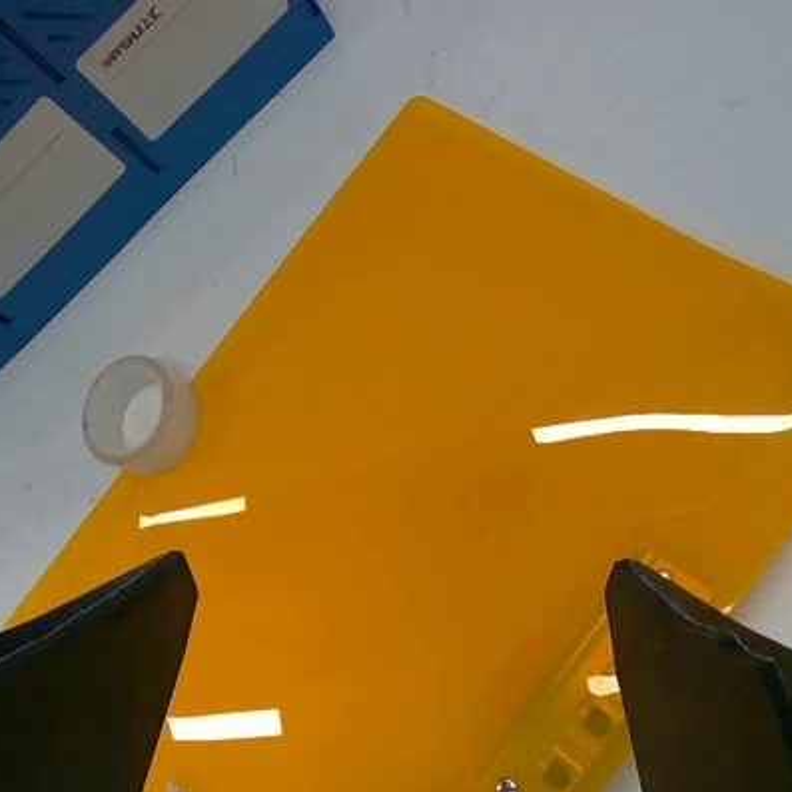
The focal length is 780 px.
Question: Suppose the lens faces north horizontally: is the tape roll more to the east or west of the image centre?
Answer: West

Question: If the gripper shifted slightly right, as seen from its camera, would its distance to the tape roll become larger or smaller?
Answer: Larger

